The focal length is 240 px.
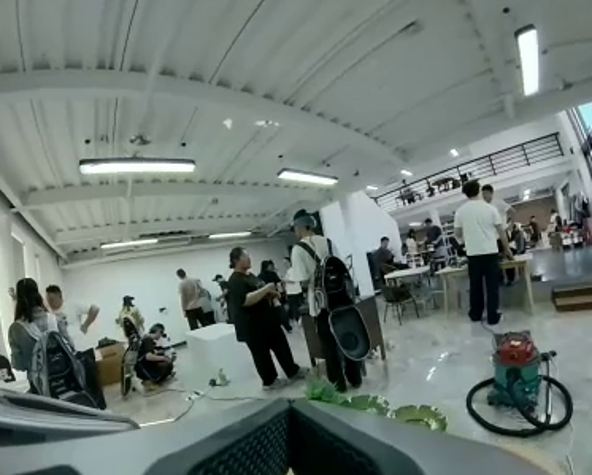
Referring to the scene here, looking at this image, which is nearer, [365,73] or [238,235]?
[365,73]

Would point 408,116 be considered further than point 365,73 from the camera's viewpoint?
Yes

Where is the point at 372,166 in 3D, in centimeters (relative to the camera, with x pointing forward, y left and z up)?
(447.5, -143.3, 138.3)

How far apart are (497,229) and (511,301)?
1.175 m

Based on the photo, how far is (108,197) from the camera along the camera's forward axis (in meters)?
2.802

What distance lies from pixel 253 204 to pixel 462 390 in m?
4.788

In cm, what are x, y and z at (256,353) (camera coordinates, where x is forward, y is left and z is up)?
(223.0, 41.0, -117.3)

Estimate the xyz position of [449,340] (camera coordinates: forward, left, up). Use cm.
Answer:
(234.9, -182.7, -114.5)

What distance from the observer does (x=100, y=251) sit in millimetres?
4407

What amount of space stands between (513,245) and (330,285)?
292.9 cm

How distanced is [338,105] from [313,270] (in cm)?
195.5

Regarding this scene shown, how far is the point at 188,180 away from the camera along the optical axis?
3.505 metres

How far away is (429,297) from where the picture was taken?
3825 mm

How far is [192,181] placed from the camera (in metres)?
3.585

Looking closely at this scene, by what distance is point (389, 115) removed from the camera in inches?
116.38

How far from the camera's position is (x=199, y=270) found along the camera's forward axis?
546.8 cm

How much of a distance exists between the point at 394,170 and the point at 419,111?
145.2 centimetres

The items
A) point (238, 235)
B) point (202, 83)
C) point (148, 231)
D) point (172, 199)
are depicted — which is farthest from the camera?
point (238, 235)

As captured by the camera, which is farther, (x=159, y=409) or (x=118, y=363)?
(x=118, y=363)

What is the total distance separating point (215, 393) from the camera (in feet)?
7.634

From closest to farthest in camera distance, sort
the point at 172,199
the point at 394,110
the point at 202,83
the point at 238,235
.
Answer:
the point at 202,83, the point at 394,110, the point at 172,199, the point at 238,235

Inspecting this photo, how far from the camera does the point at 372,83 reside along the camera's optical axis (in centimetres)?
234.0

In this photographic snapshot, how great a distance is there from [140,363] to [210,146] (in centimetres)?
312.6
